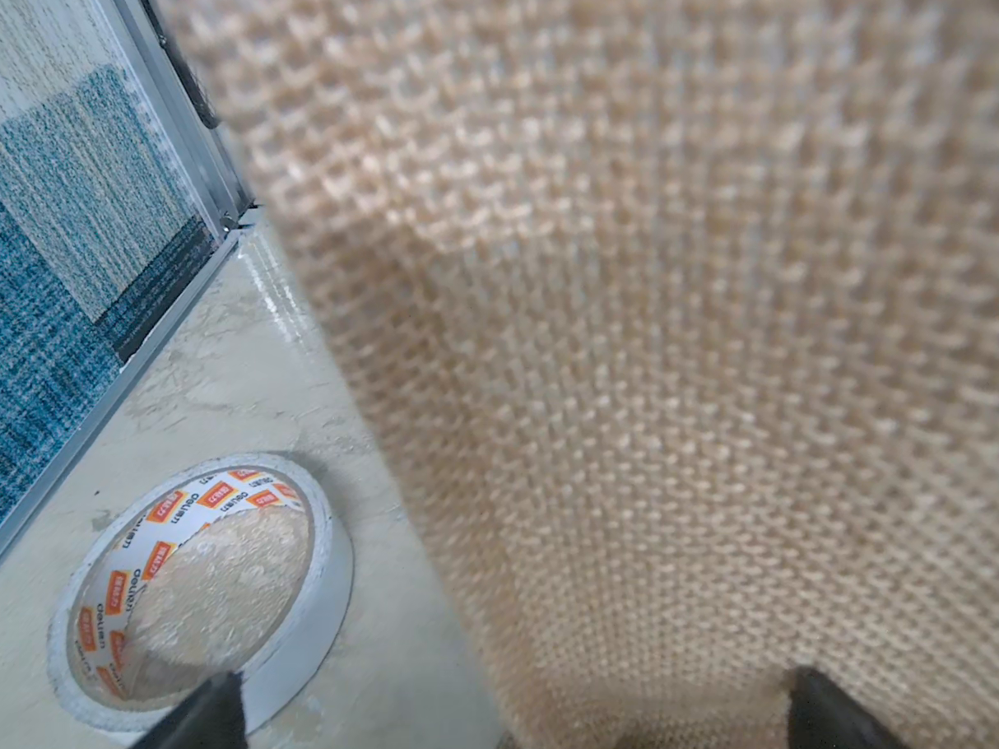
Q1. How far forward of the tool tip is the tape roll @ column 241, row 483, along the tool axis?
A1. In the gripper's forward direction, the gap from the tips to the tape roll @ column 241, row 483 measures 11.5 centimetres.

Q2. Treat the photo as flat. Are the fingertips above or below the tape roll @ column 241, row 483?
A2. In the photo, the fingertips are below the tape roll @ column 241, row 483.

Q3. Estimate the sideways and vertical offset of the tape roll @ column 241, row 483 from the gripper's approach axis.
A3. The alignment correction needed for the tape roll @ column 241, row 483 in the gripper's own frame is 10.9 centimetres to the left and 4.4 centimetres down.

